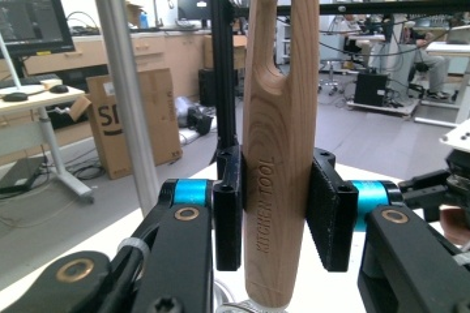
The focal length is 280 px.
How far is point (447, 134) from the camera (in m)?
0.293
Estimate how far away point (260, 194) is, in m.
0.096
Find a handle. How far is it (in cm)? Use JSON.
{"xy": [281, 95], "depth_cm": 8.4}
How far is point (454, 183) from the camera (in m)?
0.304
